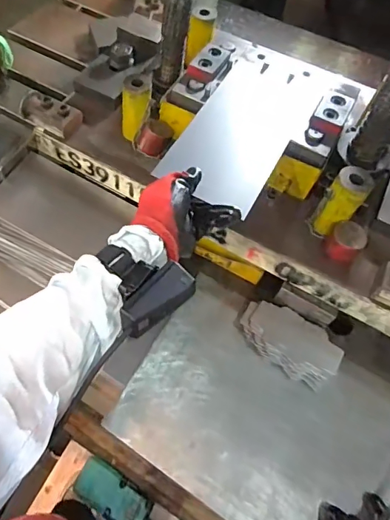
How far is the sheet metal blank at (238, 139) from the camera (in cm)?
56.5
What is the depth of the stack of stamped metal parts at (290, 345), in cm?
59.9
